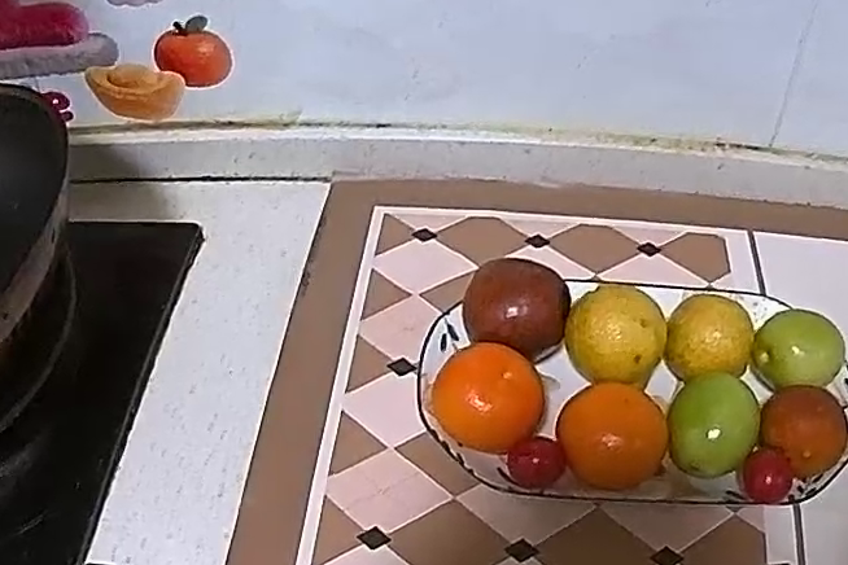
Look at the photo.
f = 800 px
<question>Which half of the photo, right or left, would you crop off to get rid of the green fruit located at (x=799, y=349)?
(A) right
(B) left</question>
<answer>(A)</answer>
<question>Which image direction, left or right, takes a centred tool toward the green fruit located at (x=799, y=349)?
(A) right
(B) left</question>
<answer>(A)</answer>
<question>Seen from the camera, does reaching the red-orange fruit located at (x=805, y=433) from its right put the hand between the dark red fruit located at (x=516, y=306) and the red-orange fruit located at (x=805, y=433)?
(A) yes
(B) no</question>
<answer>(B)</answer>
<question>If the red-orange fruit located at (x=805, y=433) tows the dark red fruit located at (x=516, y=306) behind it, which way is the pair heading in the image, left or right?
(A) right
(B) left</question>
<answer>(A)</answer>
